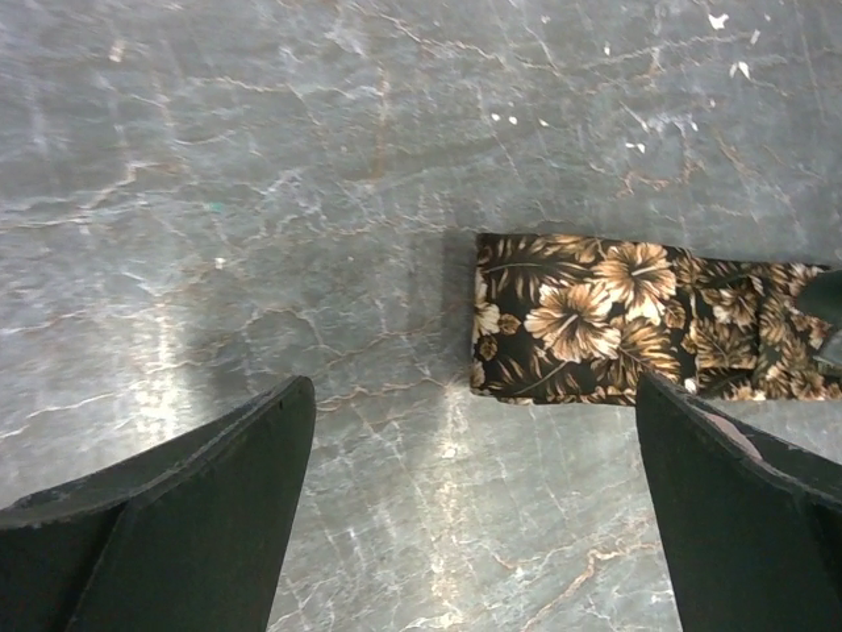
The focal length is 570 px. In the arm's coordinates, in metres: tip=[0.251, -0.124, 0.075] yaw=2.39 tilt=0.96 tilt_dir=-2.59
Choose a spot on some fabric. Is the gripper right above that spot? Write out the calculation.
Fabric: pixel (600, 310)
Spot straight below the gripper: (411, 373)
Gap right in the image ≈ 0.052 m
Gap up in the image ≈ 0.022 m
Image right, in the arm's axes = (cos(yaw), sin(yaw)) = (cos(2.39), sin(2.39)) = (-0.731, 0.683)
Image up, in the arm's axes = (-sin(yaw), cos(yaw)) = (-0.683, -0.731)
Move = gap right · image right + gap up · image up = 0.052 · (-0.731, 0.683) + 0.022 · (-0.683, -0.731) = (-0.053, 0.019) m
New position = tip + move = (0.251, -0.124) + (-0.053, 0.019) = (0.198, -0.105) m
Distance to move = √((-0.053)² + 0.019²) = 0.056 m
Lined up (within 0.02 m)? 0.056 ≥ 0.02, so no
